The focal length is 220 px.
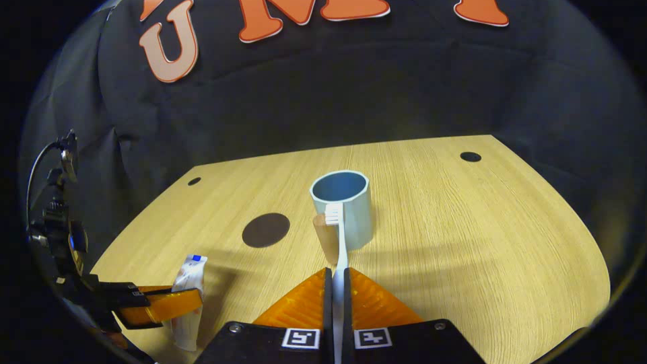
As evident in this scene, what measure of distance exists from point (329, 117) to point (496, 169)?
1.432 feet

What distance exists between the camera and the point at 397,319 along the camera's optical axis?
7.8cm

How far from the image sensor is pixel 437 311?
0.554 ft

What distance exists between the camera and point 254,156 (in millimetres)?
692

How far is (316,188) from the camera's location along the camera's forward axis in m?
0.278

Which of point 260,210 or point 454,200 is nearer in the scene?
point 454,200

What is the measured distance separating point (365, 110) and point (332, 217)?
0.425 meters

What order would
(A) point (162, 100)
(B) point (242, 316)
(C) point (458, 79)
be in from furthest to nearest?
1. (A) point (162, 100)
2. (C) point (458, 79)
3. (B) point (242, 316)

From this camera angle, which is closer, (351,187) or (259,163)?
(351,187)

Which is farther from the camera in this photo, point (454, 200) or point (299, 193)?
point (299, 193)

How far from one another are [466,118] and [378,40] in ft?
1.063

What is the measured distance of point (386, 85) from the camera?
45.1 cm

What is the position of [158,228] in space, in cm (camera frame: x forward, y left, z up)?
(43.3, 43.4, -13.9)

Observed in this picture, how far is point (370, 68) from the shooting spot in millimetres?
424

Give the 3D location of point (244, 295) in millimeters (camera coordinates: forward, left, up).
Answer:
(244, 110, -175)

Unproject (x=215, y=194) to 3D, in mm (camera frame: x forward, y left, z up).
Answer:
(527, 290, -37)

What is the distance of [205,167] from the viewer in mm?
725

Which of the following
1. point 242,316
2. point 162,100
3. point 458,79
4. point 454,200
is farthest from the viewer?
point 162,100

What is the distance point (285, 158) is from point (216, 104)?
0.941 feet

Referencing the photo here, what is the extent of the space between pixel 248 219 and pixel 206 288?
18.0 centimetres

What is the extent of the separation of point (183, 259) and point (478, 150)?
0.710m

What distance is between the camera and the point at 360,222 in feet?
0.845

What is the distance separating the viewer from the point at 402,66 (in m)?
0.403
